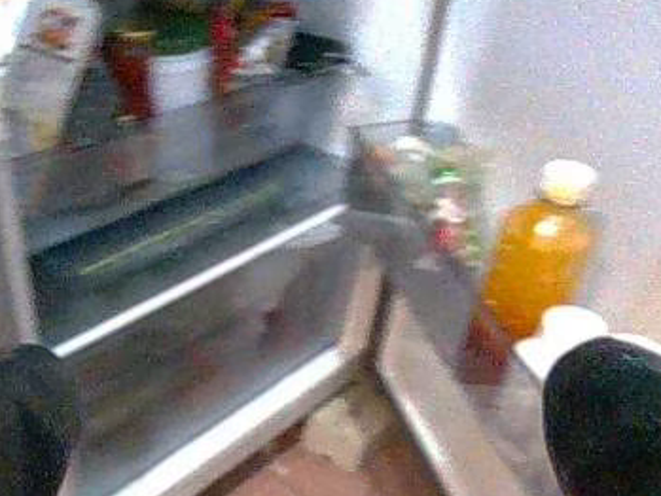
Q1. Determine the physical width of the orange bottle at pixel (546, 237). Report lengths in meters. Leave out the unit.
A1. 0.06

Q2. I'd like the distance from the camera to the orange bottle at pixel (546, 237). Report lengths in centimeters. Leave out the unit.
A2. 53

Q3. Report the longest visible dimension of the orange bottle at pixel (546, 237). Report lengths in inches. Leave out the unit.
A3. 5

